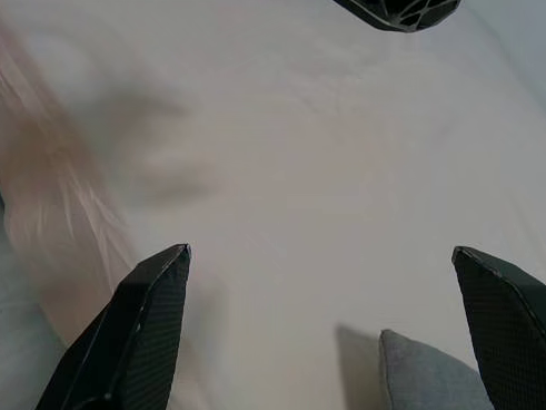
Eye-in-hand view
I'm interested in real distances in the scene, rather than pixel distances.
A straight line from the spot at <371, 66> to the spot at <113, 403> would be 0.543 m long.
The straight-line distance between the spot at <333, 409> and the spot at <236, 318> is 0.093 m.
Looking through the camera, the spot at <333, 409> is about 0.315 m away.
The spot at <357, 312> is at a depth of 0.356 m.
